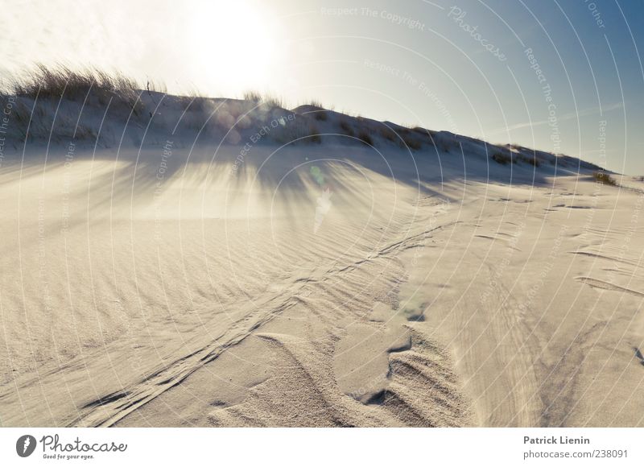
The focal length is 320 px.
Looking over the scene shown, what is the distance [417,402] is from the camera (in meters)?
1.43

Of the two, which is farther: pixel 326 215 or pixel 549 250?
pixel 326 215

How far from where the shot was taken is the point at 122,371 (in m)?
1.55

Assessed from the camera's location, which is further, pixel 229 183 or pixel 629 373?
pixel 229 183

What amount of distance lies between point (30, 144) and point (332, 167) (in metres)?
7.12

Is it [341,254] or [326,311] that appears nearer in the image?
[326,311]

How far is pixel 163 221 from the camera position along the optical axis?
353 cm

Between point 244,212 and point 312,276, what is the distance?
186cm

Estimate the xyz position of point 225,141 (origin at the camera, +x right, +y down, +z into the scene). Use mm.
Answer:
(-3142, -3011, 10289)

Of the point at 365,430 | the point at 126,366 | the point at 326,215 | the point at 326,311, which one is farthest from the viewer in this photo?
the point at 326,215

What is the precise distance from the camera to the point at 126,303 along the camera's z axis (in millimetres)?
2076

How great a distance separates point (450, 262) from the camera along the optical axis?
3.13 m

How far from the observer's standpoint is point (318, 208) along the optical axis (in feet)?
16.8

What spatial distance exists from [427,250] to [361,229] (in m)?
1.07

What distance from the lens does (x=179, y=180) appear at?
214 inches

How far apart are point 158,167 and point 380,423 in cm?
619

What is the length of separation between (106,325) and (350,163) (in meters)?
8.78

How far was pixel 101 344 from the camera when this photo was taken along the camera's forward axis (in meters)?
1.71

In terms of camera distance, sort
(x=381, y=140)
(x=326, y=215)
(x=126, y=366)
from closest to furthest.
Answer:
(x=126, y=366) < (x=326, y=215) < (x=381, y=140)

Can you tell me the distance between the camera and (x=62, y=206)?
3457 mm

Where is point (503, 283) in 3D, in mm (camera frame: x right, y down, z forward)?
(1498, 409, 2600)

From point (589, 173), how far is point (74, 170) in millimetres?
24805

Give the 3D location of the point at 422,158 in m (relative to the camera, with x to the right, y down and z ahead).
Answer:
(4.44, -3.34, 13.96)
